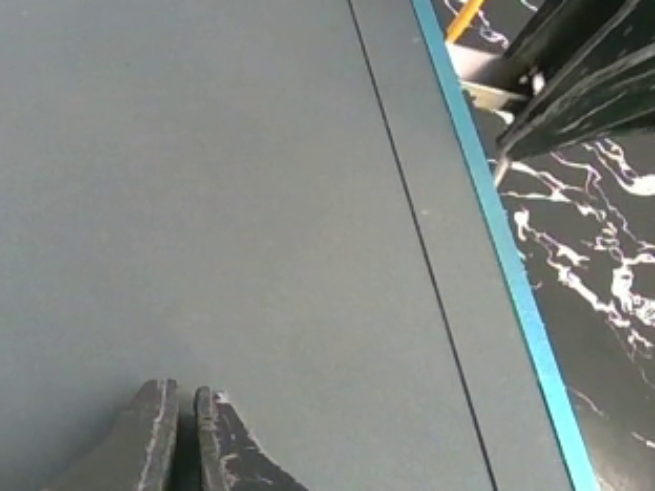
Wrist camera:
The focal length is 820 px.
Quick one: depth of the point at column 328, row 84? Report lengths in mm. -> It's about 193 millimeters away.
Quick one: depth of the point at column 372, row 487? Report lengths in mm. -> It's about 152 millimeters away.
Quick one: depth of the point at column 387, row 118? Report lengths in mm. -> It's about 192 millimeters away.
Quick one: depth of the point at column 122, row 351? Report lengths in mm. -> It's about 152 millimeters away.
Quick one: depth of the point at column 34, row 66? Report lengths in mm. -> It's about 176 millimeters away.
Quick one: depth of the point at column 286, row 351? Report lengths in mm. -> It's about 160 millimeters away.
